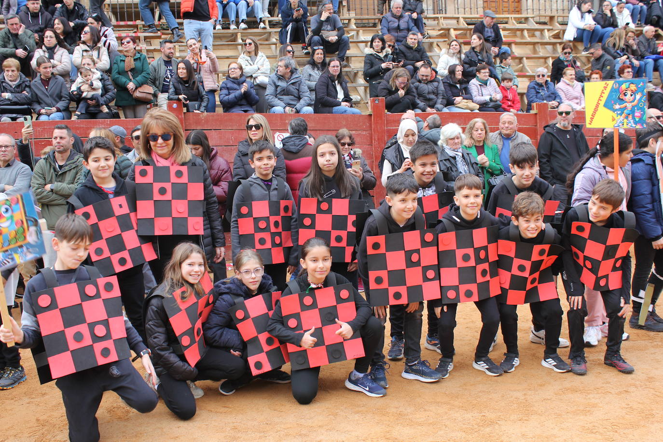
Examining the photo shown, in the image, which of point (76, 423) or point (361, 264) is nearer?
point (76, 423)

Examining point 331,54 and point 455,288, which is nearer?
point 455,288

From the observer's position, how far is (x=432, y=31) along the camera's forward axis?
14.7 m

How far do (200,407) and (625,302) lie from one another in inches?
135

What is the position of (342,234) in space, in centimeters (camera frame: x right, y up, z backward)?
(9, -11, -502)

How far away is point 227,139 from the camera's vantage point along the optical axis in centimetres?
835

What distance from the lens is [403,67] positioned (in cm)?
1062

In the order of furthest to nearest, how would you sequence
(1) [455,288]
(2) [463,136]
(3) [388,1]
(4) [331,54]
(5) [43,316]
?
(3) [388,1]
(4) [331,54]
(2) [463,136]
(1) [455,288]
(5) [43,316]

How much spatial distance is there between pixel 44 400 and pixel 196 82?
5.28 metres

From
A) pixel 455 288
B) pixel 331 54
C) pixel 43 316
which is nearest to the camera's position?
pixel 43 316

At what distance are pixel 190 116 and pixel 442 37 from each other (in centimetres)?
832

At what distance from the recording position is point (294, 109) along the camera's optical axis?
906 centimetres

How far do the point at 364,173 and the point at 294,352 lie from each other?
221 cm

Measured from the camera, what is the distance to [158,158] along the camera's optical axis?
16.0 feet

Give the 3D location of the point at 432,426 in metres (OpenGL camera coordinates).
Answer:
(0.62, -1.27, -3.76)

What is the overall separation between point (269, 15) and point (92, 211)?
11.1 m

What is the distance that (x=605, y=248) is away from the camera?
465 cm

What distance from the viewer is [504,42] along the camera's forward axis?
1447cm

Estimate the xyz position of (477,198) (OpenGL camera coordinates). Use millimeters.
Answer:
(1106, 174, -4605)

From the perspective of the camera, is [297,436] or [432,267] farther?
[432,267]

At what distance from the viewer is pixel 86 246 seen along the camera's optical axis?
3.83m

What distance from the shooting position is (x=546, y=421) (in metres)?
3.79

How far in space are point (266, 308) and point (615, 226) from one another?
2.77 metres
